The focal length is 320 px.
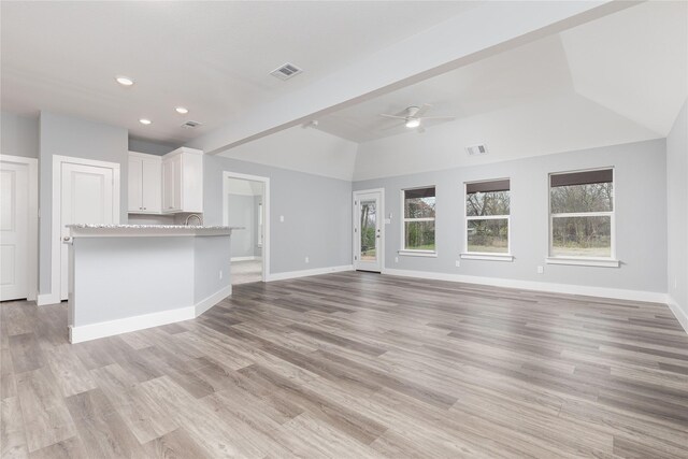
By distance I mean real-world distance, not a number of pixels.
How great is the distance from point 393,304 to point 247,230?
800cm

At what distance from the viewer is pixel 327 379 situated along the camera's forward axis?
221 centimetres

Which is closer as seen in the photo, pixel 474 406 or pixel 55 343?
pixel 474 406

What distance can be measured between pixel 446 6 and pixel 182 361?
3.38m

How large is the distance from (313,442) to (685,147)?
4.47 meters

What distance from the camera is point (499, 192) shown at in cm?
608

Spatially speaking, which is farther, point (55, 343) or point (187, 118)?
point (187, 118)

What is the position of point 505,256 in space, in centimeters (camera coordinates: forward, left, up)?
(581, -296, -49)

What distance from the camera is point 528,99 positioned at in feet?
14.8

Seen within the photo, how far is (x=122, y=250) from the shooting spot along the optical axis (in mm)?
3148

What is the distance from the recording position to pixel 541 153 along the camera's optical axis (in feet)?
17.7

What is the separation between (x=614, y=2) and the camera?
1818 millimetres

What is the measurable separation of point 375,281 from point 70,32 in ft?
18.3

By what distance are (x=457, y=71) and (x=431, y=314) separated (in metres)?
2.89

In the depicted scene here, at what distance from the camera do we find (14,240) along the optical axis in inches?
182

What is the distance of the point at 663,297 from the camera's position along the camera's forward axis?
4461 mm

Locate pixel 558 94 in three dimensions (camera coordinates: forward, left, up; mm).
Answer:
(4348, -2935, 1854)

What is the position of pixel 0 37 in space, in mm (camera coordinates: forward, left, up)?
(2736, 2959, 1658)

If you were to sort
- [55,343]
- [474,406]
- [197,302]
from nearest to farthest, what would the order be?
[474,406] < [55,343] < [197,302]

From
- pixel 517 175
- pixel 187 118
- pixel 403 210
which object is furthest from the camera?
pixel 403 210

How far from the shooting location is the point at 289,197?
6914mm

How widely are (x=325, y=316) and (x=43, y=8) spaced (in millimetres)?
3690

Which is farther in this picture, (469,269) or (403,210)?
(403,210)
